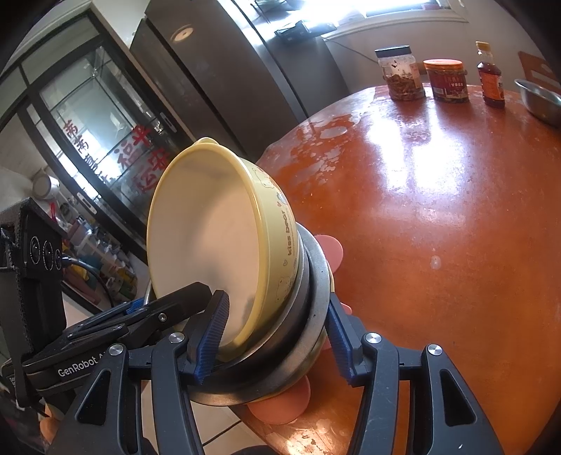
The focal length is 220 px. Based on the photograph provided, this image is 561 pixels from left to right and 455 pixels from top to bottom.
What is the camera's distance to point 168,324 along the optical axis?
0.107 meters

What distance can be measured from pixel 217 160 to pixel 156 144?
5.256 feet

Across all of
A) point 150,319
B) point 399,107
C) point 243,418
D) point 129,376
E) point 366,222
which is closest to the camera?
point 129,376

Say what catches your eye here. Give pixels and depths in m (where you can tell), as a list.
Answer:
- sauce bottle (491, 77)
- yellow bowl (217, 245): 0.146 m
- pink plate (276, 406): 0.111 m
- steel bowl (540, 102)

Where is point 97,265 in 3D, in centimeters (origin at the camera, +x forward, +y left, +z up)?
(200.5, 225.0, -33.2)

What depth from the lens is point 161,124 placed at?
4.211 ft

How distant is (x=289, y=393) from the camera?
4.50 inches

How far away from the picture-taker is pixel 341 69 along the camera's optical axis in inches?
38.86

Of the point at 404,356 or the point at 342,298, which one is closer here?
the point at 404,356

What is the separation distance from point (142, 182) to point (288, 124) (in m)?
1.106

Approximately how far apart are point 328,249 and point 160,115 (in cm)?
168.8

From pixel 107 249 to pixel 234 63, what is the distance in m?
2.835

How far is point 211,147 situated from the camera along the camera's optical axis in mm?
98

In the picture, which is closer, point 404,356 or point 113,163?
point 404,356

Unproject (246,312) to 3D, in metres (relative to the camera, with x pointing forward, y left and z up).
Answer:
(0.118, 0.017, -0.042)

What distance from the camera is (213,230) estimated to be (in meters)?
0.148

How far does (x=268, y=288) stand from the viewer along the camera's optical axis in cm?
8.4

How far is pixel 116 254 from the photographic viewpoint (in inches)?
95.10
